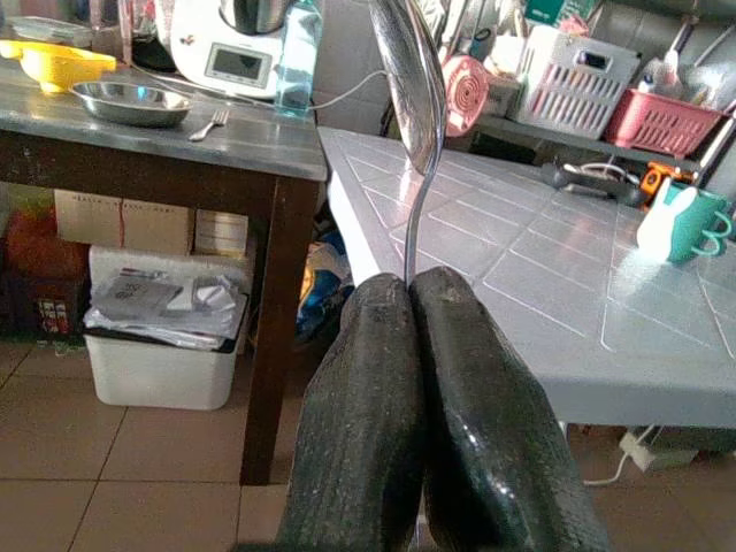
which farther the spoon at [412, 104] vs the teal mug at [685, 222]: teal mug
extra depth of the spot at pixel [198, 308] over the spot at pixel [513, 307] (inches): 26.0
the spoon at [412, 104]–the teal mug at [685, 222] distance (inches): 24.5
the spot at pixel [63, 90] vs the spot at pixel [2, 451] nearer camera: spot at pixel [63, 90]
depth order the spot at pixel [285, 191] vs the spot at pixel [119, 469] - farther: spot at pixel [119, 469]
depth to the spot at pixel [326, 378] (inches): 2.6
